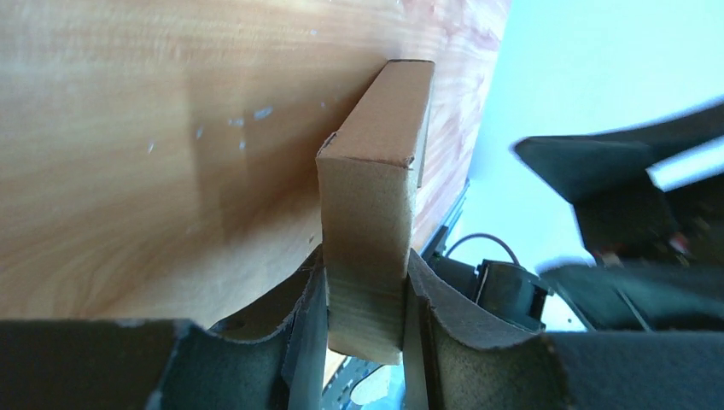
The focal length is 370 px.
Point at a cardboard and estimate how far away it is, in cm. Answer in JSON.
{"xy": [370, 154], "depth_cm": 9.9}
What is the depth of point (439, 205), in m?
0.497
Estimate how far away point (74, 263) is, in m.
0.080
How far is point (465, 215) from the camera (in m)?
0.776
